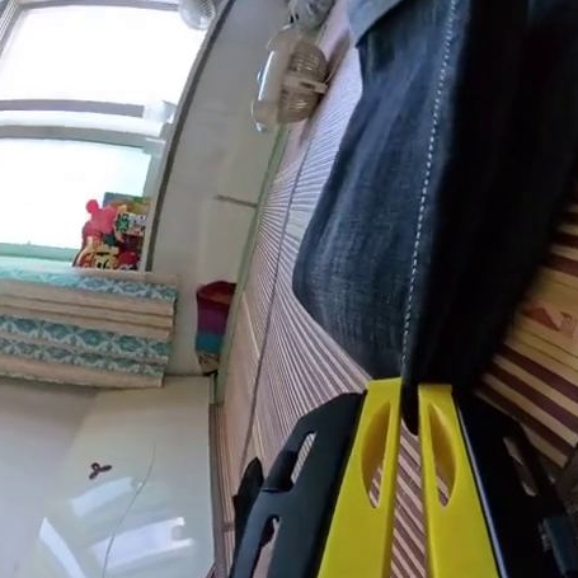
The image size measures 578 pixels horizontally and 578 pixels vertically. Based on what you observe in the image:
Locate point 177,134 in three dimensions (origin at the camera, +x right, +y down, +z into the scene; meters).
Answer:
(-0.722, -0.962, 2.166)

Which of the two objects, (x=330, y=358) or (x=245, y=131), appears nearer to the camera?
(x=330, y=358)

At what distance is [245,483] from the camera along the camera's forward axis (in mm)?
828

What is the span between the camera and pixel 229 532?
111.0 centimetres

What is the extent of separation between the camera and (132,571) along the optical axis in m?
0.978

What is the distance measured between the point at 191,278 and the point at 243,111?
1.076 metres

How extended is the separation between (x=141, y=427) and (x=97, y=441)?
0.874 feet

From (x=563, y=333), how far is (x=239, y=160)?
2.273 m

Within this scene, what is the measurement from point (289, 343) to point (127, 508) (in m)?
1.229

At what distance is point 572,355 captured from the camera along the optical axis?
139 mm

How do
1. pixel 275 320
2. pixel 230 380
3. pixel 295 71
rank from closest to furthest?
pixel 275 320
pixel 295 71
pixel 230 380

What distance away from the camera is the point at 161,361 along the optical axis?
2321mm

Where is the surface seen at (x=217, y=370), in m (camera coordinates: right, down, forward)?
(-0.513, 0.544, 2.494)

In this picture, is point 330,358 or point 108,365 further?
point 108,365

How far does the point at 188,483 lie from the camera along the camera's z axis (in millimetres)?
1439

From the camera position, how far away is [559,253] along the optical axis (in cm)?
16.2

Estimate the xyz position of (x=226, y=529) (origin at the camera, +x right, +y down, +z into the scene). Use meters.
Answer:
(-0.284, 0.849, 1.133)

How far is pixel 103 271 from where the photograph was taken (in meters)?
2.253

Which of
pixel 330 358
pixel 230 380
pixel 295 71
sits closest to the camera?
pixel 330 358

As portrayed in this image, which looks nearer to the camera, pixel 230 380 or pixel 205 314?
pixel 230 380

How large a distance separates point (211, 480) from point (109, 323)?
4.108 feet

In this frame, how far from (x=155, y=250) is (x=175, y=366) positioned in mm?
782

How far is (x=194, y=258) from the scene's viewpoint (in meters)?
2.328
